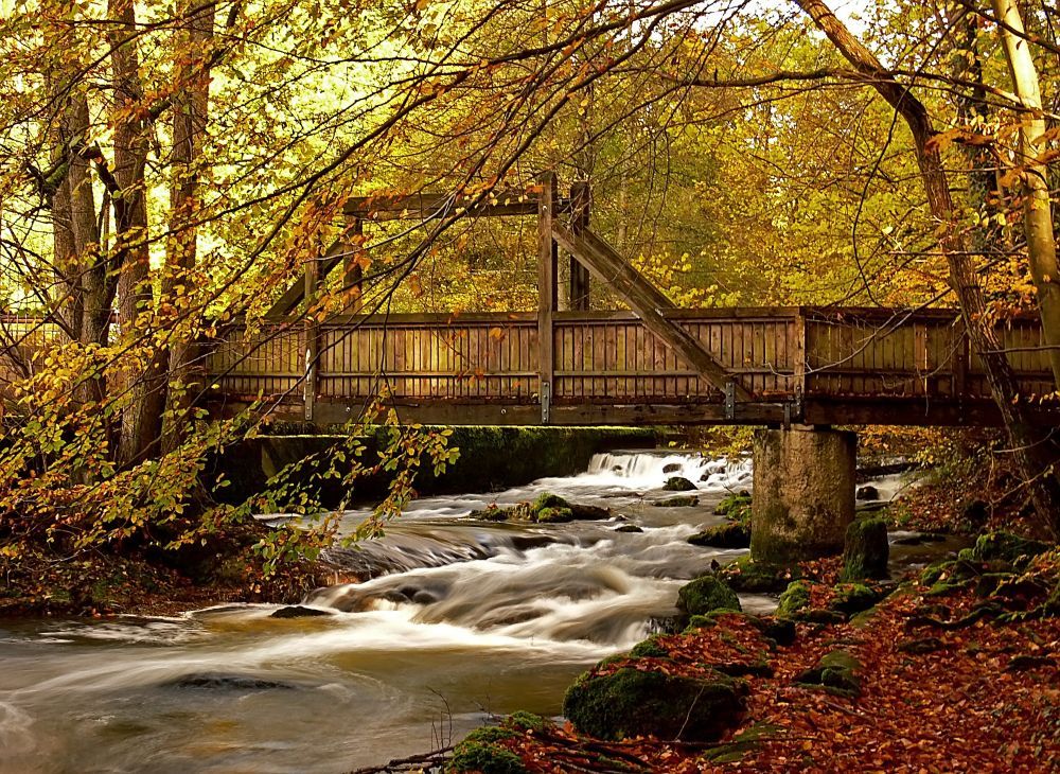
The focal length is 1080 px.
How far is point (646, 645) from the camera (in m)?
8.484
